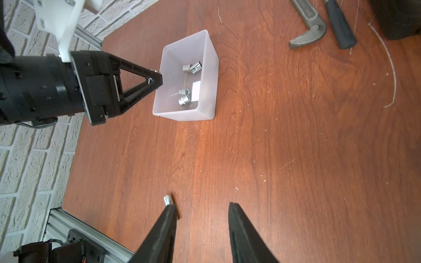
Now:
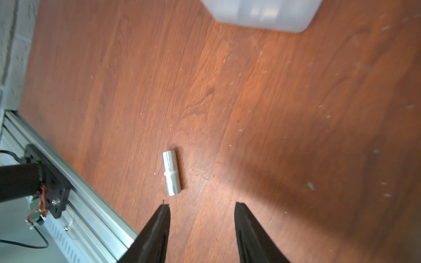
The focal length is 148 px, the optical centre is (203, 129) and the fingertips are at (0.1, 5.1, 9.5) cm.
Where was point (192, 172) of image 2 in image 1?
[183, 204]
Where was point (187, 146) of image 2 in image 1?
[177, 189]
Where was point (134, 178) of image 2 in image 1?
[150, 223]
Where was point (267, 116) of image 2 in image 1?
[210, 159]
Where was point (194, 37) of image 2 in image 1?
[170, 130]
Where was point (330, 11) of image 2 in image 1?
[221, 108]
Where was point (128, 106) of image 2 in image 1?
[141, 177]
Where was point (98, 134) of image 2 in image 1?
[123, 202]
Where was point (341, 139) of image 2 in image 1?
[241, 160]
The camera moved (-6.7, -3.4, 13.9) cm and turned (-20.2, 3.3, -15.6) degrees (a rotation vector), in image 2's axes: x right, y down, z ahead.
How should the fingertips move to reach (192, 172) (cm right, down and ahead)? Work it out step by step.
In image 1: (183, 204)
Lens distortion: small, but non-square pixels can throw off triangulation
Estimated depth ≈ 17.5 cm
Right of the camera ≈ -1.3 cm
Down from the camera ≈ 4.8 cm
Offset = (right, down, depth) − fingertips = (-1.3, 4.8, 17.5) − (0.1, 5.1, 9.5) = (-1.4, -0.3, 8.0) cm
If I closed now, would that point be between the fingertips? no
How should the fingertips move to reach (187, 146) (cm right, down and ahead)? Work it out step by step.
In image 1: (177, 189)
Lens distortion: small
With the camera's turn undone = (177, 189) rotated by (20.2, -3.3, 15.6) degrees = (163, 125)
Parallax in x = 163 − 187 = -24 px
Pixels from centre = 163 − 203 = -40 px
Depth = (focal length × move right − pixels from centre × move ahead) ÷ parallax = (148 × (-6.7) − (-40) × 13.9) ÷ (-24) = (-991.6 − (-556)) ÷ (-24) = -435.6 ÷ (-24) = 18.2 cm
Right of the camera ≈ -2.0 cm
Down from the camera ≈ 1.9 cm
Offset = (right, down, depth) − fingertips = (-2.0, 1.9, 18.2) − (0.1, 5.1, 9.5) = (-2.1, -3.2, 8.7) cm
If I closed now, would that point be between the fingertips? no
